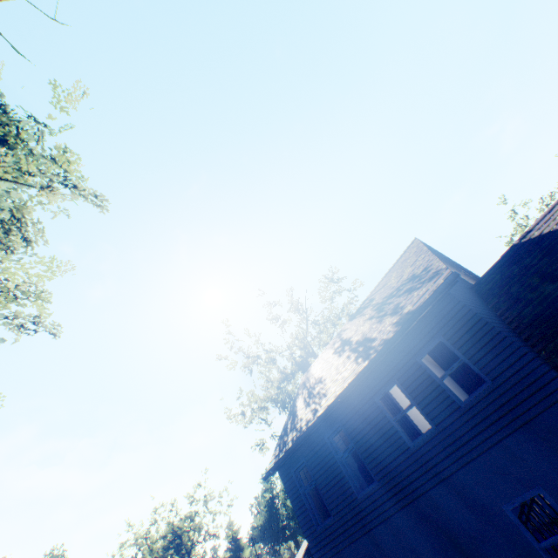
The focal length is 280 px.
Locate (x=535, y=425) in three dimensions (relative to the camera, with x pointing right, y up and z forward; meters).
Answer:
(5.81, -3.31, 6.32)

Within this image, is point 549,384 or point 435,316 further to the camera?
point 435,316

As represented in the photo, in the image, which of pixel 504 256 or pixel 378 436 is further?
pixel 504 256

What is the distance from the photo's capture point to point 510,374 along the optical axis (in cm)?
677

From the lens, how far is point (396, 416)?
8.62 meters

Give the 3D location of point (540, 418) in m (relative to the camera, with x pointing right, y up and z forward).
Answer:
(5.88, -3.13, 6.28)

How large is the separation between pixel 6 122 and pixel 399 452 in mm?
14047

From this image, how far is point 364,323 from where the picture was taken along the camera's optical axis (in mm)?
12836

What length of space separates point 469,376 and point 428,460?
2638 millimetres

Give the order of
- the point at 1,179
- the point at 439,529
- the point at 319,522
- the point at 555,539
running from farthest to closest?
the point at 319,522 > the point at 1,179 > the point at 439,529 > the point at 555,539

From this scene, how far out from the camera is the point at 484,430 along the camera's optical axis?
22.9 feet

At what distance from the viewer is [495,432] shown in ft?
22.4

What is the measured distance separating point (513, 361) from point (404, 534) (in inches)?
231

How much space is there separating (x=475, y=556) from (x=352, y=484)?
11.5ft

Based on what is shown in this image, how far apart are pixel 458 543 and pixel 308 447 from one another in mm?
5219

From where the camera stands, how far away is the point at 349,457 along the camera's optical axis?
1010cm

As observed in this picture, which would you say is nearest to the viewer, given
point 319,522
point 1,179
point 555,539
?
point 555,539

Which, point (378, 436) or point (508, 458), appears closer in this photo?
point (508, 458)

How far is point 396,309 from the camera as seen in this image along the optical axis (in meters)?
10.0

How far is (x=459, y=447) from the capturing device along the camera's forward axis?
24.1 ft

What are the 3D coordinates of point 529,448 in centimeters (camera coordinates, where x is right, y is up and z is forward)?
(569, -385, 634)

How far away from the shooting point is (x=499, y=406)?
6.84m

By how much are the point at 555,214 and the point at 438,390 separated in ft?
26.0
